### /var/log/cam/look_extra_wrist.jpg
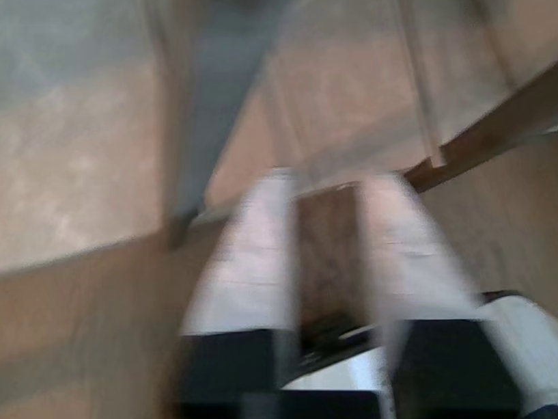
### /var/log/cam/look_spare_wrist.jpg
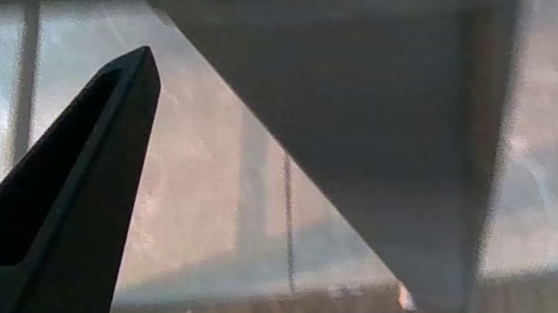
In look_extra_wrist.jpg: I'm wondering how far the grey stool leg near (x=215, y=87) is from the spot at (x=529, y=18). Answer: about 617 mm
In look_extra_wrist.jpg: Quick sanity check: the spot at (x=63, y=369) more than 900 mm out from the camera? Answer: no
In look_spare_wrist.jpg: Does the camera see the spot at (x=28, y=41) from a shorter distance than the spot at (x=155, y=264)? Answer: no
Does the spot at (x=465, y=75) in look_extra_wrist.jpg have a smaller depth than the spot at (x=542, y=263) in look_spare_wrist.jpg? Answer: no
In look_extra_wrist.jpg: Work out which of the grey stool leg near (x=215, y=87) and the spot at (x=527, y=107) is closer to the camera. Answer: the grey stool leg near (x=215, y=87)
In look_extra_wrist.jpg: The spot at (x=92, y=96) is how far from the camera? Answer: about 566 mm
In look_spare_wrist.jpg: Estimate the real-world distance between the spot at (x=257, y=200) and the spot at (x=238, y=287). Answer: about 77 mm
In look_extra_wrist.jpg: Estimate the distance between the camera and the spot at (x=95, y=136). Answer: about 557 mm
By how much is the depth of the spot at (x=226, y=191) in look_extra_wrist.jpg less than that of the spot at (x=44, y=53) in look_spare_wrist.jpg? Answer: 98 mm
